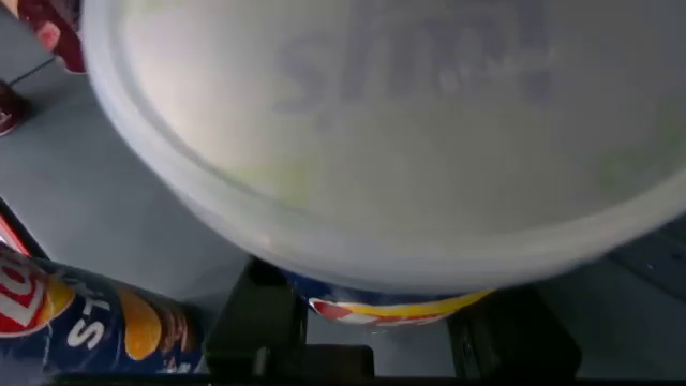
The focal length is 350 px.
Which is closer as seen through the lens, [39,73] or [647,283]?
[647,283]

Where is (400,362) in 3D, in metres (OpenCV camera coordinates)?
(0.042, 0.118, 0.245)

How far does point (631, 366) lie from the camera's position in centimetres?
23.7

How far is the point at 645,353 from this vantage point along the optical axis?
0.788ft

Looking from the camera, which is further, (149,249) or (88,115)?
(88,115)

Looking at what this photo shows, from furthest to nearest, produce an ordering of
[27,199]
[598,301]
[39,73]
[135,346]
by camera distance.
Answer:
1. [39,73]
2. [27,199]
3. [598,301]
4. [135,346]

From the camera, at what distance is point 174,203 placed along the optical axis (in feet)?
1.048

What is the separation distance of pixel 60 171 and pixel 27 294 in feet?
0.938

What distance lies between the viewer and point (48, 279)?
0.139 m

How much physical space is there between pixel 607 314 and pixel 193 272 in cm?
31.6

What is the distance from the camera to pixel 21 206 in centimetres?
33.1

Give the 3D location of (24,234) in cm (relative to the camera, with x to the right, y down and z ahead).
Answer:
(-28.2, 3.7, 31.5)

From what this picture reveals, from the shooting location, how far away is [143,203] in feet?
1.069

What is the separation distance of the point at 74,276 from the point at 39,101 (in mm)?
369

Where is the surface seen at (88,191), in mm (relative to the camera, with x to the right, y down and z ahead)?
(-240, -1, 337)

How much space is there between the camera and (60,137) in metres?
0.375

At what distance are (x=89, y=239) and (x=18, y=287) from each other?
0.701 feet

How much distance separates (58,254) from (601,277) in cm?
44.3

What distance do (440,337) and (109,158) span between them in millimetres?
350

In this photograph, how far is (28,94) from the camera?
0.413 meters

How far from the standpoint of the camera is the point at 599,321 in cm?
25.2

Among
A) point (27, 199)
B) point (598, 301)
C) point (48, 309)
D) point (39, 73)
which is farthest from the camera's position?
point (39, 73)

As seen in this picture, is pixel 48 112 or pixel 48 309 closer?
pixel 48 309
